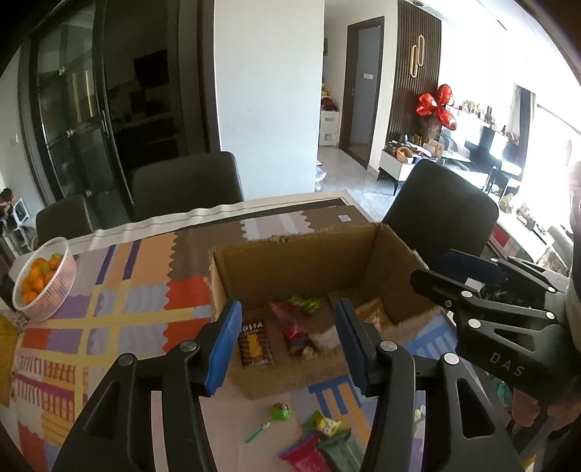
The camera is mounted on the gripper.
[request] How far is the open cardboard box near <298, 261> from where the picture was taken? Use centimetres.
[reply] Roughly 29.2 centimetres
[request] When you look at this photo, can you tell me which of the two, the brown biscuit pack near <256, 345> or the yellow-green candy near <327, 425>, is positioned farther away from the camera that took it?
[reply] The brown biscuit pack
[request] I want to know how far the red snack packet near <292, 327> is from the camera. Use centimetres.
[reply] Roughly 30.6 centimetres
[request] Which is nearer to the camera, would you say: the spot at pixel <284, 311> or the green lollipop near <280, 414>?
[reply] The green lollipop near <280, 414>
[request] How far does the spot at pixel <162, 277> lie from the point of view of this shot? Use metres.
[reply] Roughly 0.403 metres
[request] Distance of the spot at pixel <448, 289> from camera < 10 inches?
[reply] Yes
